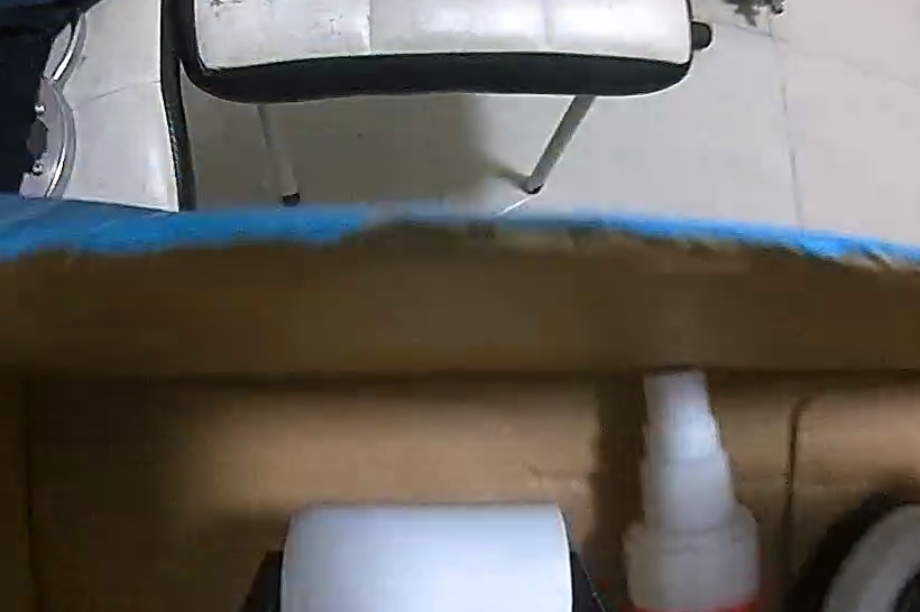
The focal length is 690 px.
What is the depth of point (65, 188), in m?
0.44
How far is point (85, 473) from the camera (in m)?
0.15
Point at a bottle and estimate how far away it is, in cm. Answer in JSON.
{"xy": [695, 540], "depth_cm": 14.3}
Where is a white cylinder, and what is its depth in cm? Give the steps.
Location: (433, 596)
Opposite edges: (282, 599), (571, 599)
Apparent size = 571 - 282 = 289 px
Real size ≈ 4.2 cm
Depth = focal length · real size / apparent size = 690 · 4.2 / 289 = 10.0 cm
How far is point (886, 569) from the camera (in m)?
0.14
